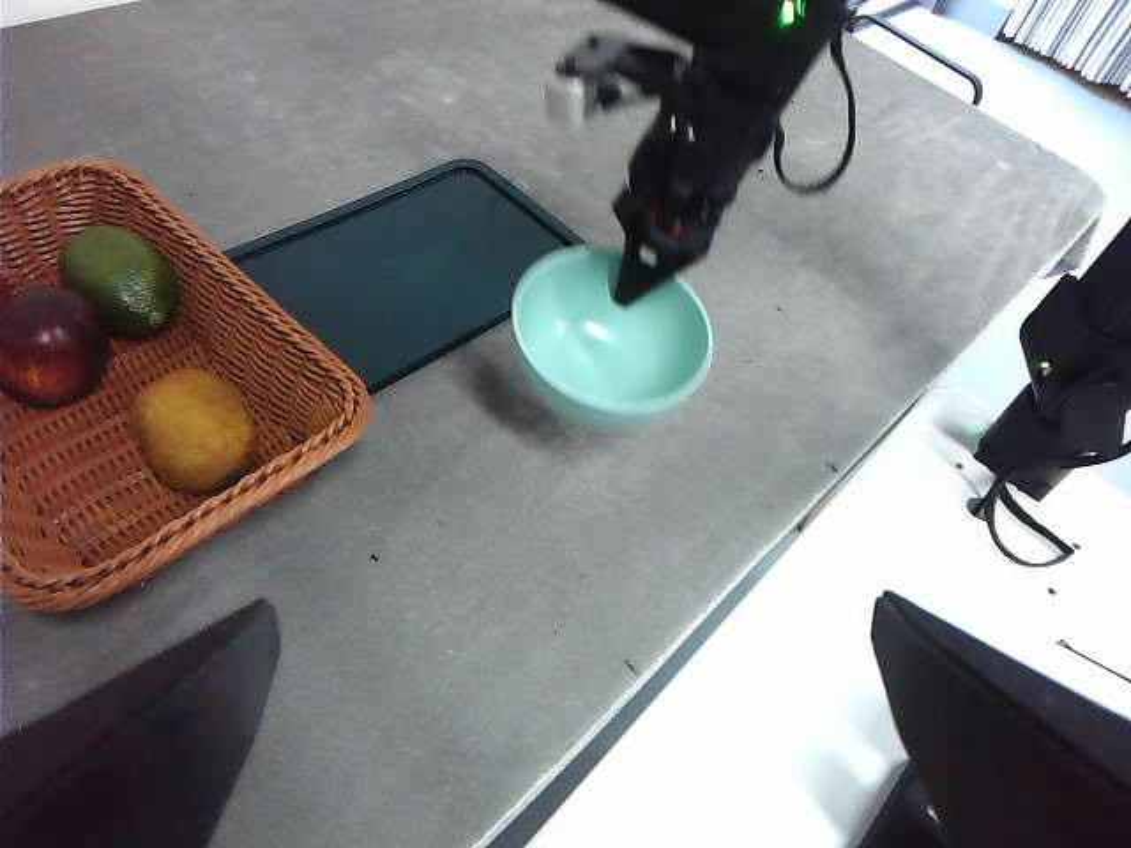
How long is it, the green fruit seen at (122,281)? -> 74 mm
Give your best guess for how wide the green fruit seen at (122,281) is. -> 49 mm
Which of the dark red-purple fruit seen at (48,345) or the flat black rectangular tray seen at (409,265) is the shorter distance from the camera? -> the dark red-purple fruit
